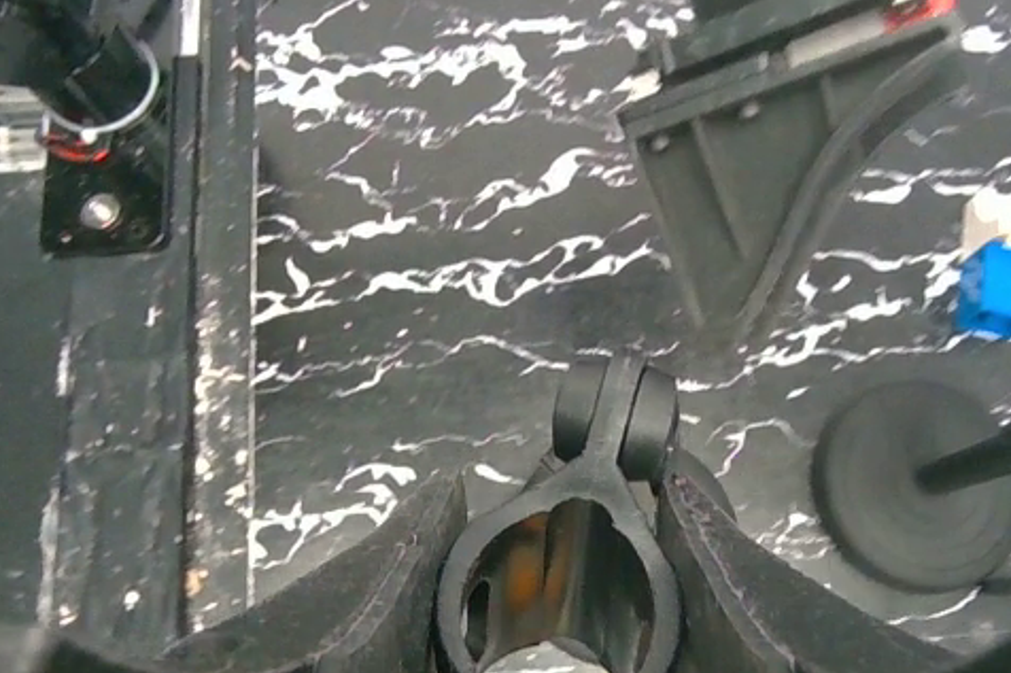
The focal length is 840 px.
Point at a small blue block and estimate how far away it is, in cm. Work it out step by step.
Position in the image: (1001, 300)
Endpoints: (997, 334), (1010, 250)
Size in pixels = √((1010 - 997)² + (334 - 250)²) = 85 px
Actual size ≈ 4.5 cm
Distance from the camera = focal length · actual size / size in pixels = 840 · 4.5 / 85 = 44.5 cm
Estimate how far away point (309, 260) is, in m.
0.463
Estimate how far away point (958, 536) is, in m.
0.412
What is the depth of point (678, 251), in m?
0.277
